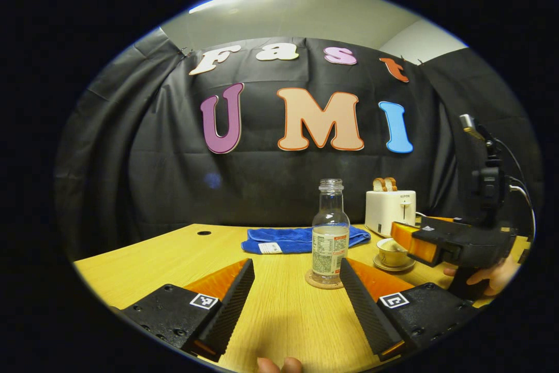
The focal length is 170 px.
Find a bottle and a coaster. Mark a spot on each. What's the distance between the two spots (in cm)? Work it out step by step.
Bottle: at (330, 224), depth ≈ 22.8 cm
Coaster: at (337, 285), depth ≈ 22.4 cm
Offset in the image plane ≈ 12.5 cm
Depth offset = 22.8 − 22.4 = 0.4 cm
Total distance = √(offset in the image plane² + depth offset²) = √(12.5² + 0.4²) = 12.5 cm
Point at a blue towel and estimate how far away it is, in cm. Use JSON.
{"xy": [291, 240], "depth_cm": 41.6}
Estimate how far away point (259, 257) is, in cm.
35.3
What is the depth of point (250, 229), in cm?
43.7
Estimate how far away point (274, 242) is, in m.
0.402
